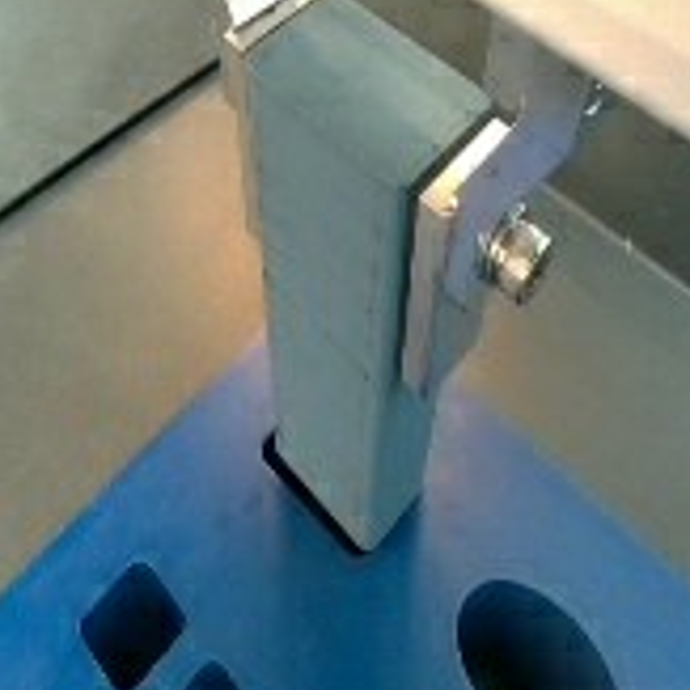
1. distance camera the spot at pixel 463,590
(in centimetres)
approx. 18.0 cm
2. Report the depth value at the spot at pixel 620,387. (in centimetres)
approx. 27.8 cm
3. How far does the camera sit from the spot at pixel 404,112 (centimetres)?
approx. 11.4 cm
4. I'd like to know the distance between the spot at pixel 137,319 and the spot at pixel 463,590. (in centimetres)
approx. 18.2 cm
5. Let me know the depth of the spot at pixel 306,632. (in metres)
approx. 0.174 m
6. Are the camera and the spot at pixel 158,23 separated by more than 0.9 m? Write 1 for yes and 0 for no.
0
